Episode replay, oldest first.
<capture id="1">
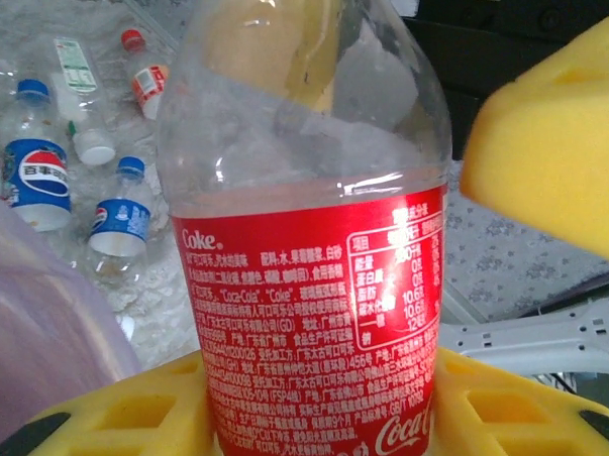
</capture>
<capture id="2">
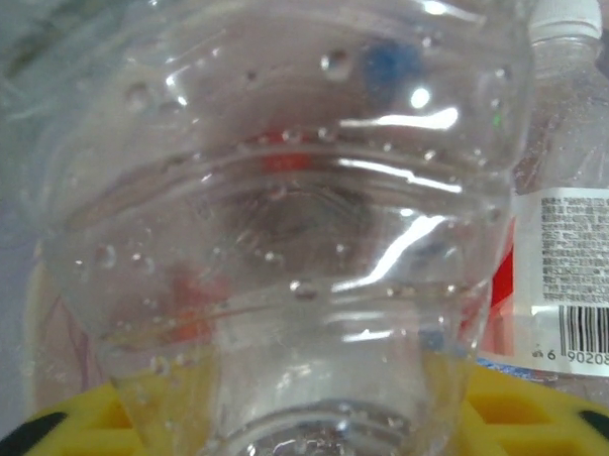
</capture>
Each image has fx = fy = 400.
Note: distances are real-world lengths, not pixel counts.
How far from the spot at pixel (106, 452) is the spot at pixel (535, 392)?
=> 2.7 in
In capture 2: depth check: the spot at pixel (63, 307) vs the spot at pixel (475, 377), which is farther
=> the spot at pixel (63, 307)
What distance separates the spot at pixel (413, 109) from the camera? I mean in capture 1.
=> 2.7 in
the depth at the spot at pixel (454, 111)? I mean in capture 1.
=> 5.5 in
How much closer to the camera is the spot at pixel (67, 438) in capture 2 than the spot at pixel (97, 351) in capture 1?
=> 3.3 in
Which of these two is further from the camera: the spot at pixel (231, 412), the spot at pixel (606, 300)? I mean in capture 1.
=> the spot at pixel (606, 300)
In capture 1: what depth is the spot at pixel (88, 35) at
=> 22.8 in
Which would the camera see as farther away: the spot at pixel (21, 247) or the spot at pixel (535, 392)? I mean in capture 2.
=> the spot at pixel (21, 247)
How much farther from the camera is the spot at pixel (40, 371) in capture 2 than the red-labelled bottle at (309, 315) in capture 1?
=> 12.4 in
